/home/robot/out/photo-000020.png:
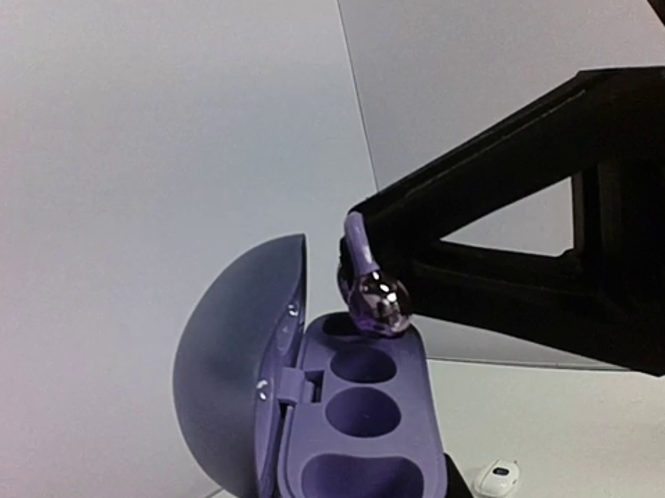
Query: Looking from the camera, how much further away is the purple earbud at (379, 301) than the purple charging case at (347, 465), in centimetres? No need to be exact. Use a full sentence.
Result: The depth offset of the purple earbud at (379, 301) relative to the purple charging case at (347, 465) is 2 cm.
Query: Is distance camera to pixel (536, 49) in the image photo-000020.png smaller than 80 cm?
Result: Yes
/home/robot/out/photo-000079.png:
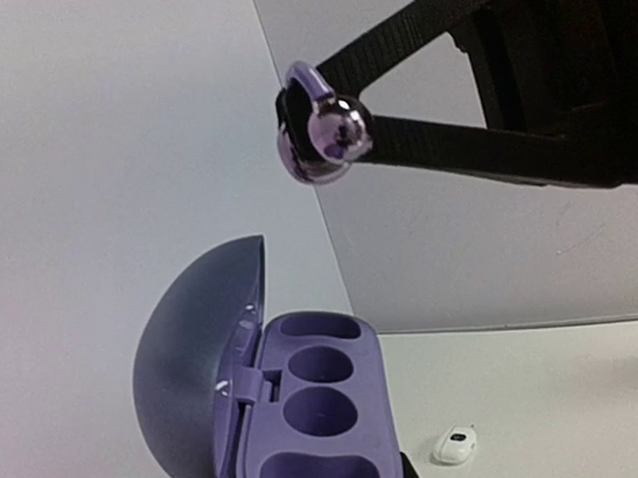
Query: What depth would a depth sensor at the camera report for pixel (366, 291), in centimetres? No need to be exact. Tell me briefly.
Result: The z-distance from the camera to pixel (366, 291) is 95 cm.
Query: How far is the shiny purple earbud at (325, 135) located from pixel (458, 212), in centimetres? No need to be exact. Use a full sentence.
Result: The straight-line distance between the shiny purple earbud at (325, 135) and pixel (458, 212) is 75 cm.
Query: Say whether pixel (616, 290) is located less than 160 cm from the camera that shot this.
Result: Yes
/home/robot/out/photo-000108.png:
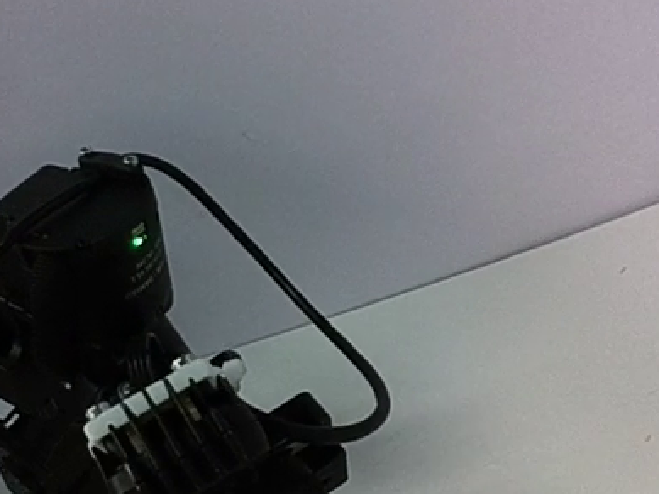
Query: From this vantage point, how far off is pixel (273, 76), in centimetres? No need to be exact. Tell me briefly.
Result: The distance from the camera to pixel (273, 76) is 51 cm.
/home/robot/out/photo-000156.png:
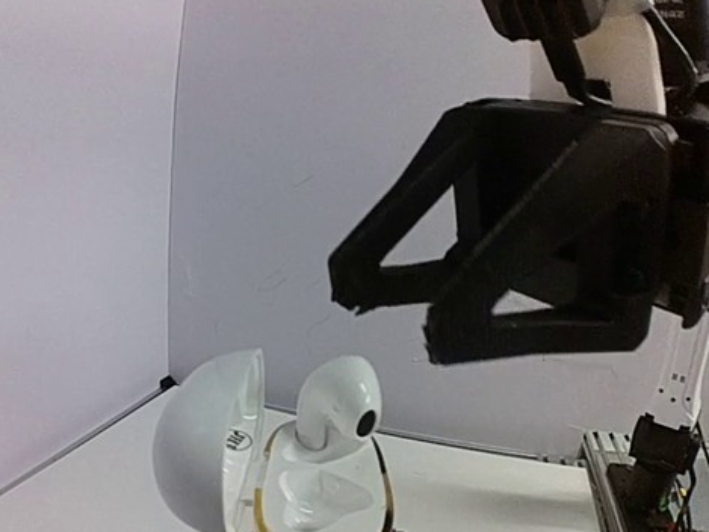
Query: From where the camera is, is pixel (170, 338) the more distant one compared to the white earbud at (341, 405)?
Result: Yes
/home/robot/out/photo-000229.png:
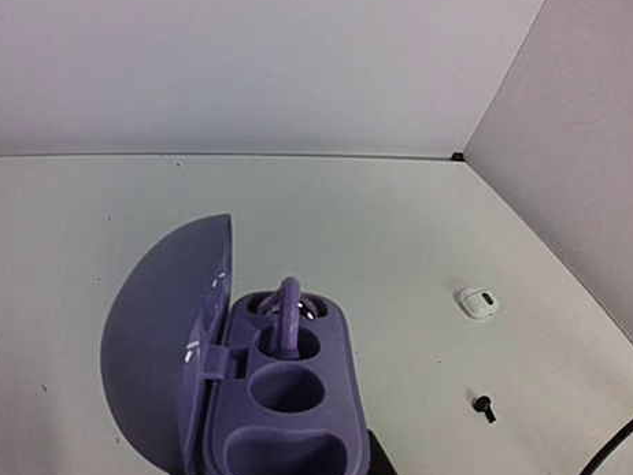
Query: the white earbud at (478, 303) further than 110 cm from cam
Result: No
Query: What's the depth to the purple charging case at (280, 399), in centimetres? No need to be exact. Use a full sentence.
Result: The camera is separated from the purple charging case at (280, 399) by 8 cm.
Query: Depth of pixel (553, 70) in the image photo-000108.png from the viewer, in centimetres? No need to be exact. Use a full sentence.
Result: From where the picture was taken, pixel (553, 70) in the image photo-000108.png is about 58 cm away.
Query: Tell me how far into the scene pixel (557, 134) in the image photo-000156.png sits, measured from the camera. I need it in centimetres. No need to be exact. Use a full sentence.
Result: The distance from the camera to pixel (557, 134) in the image photo-000156.png is 14 cm.
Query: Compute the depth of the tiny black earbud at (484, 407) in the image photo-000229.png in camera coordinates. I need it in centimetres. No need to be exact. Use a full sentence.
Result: The distance from the camera to the tiny black earbud at (484, 407) in the image photo-000229.png is 45 cm.
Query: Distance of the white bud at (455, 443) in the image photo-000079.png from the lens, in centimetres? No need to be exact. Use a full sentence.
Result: In camera coordinates, the white bud at (455, 443) in the image photo-000079.png has a depth of 49 cm.
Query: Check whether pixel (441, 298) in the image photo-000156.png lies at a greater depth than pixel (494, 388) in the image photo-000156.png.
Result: No
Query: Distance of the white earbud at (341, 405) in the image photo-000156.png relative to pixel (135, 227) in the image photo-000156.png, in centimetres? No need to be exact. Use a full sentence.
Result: Measured point to point, pixel (135, 227) in the image photo-000156.png and the white earbud at (341, 405) in the image photo-000156.png are 76 cm apart.
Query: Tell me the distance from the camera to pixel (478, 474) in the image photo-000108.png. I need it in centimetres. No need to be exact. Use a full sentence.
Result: The z-distance from the camera to pixel (478, 474) in the image photo-000108.png is 44 cm.
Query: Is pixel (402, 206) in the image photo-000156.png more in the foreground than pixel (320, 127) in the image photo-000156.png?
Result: Yes
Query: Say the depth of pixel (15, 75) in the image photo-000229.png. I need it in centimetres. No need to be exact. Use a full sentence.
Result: Pixel (15, 75) in the image photo-000229.png sits 44 cm from the camera.
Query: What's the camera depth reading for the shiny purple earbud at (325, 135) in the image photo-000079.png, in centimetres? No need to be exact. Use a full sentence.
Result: The range from the camera to the shiny purple earbud at (325, 135) in the image photo-000079.png is 9 cm.
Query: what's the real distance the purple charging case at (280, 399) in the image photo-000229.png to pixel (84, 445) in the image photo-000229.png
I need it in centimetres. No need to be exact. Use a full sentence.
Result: In the real scene, the purple charging case at (280, 399) in the image photo-000229.png and pixel (84, 445) in the image photo-000229.png are separated by 29 cm, point to point.
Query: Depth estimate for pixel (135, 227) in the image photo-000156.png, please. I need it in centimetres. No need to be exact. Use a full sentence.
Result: The depth of pixel (135, 227) in the image photo-000156.png is 76 cm.
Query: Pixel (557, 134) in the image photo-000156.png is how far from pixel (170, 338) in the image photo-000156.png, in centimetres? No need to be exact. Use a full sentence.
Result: A straight line from pixel (170, 338) in the image photo-000156.png to pixel (557, 134) in the image photo-000156.png would be 87 cm long.
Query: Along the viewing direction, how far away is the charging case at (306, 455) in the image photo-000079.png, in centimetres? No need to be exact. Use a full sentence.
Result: In camera coordinates, the charging case at (306, 455) in the image photo-000079.png has a depth of 7 cm.
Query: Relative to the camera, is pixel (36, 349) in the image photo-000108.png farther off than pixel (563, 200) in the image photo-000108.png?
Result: No
